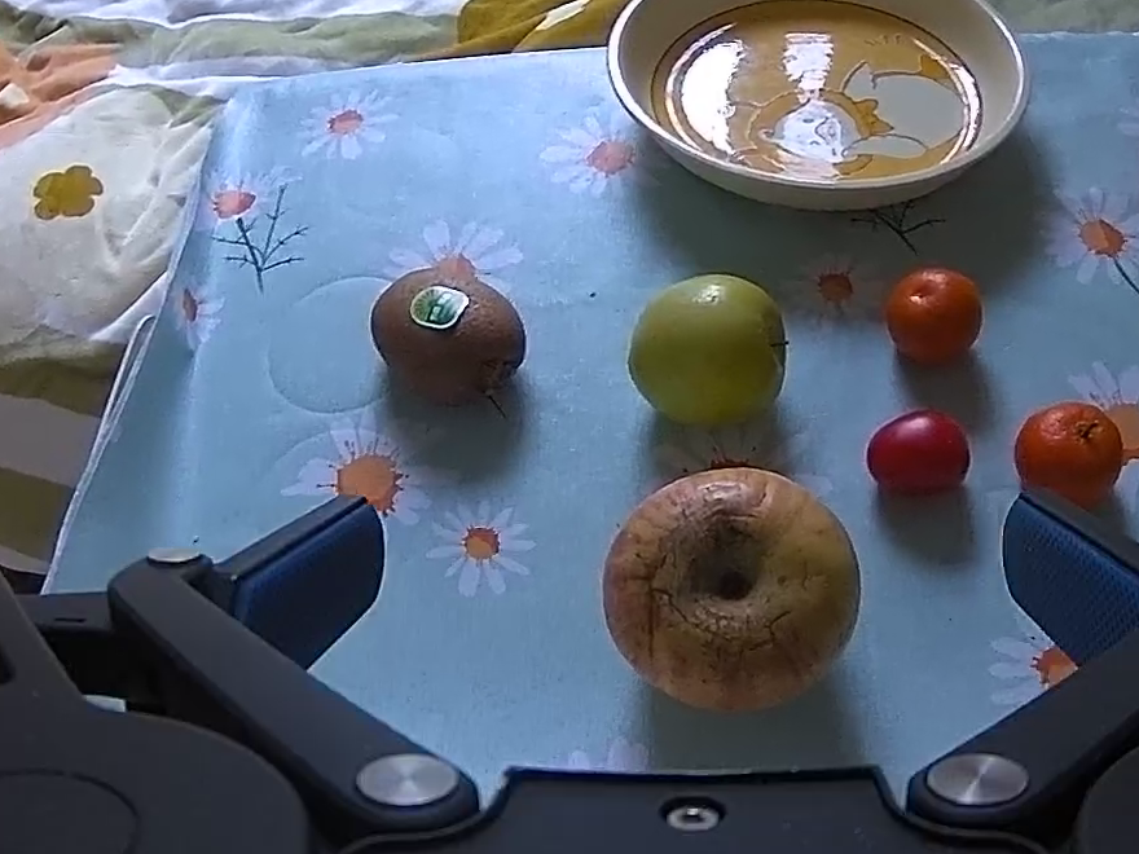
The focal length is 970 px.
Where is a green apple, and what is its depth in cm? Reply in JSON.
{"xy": [711, 335], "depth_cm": 31.8}
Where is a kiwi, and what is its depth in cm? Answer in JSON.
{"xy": [452, 335], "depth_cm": 33.5}
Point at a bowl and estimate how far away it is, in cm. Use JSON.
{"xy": [812, 78], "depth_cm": 47.0}
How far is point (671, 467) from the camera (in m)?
0.34
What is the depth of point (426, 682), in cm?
28.3
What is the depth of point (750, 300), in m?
0.33
